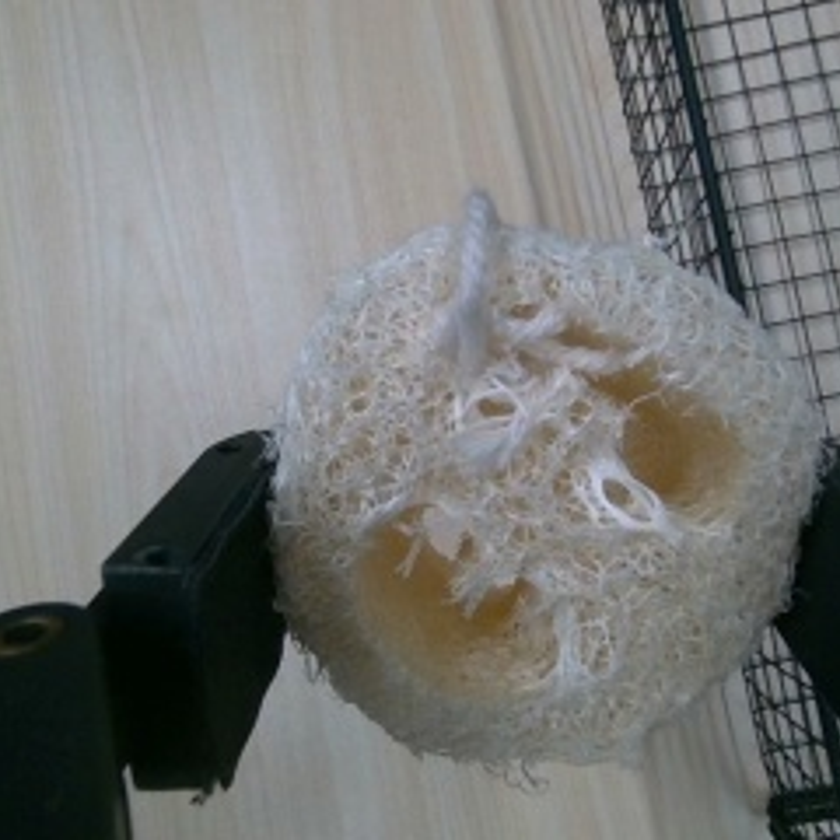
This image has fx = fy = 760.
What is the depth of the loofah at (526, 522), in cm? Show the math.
True size ≈ 5.1 cm
Endpoints: (455, 758), (611, 246)
Apparent size = sqrt((611 - 455)^2 + (758 - 246)^2) = 535 px
Depth = focal length * true size / apparent size = 760 * 5.1 / 535 = 7.2 cm
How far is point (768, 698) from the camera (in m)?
0.238
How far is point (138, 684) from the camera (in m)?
0.068
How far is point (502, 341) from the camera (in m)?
0.068
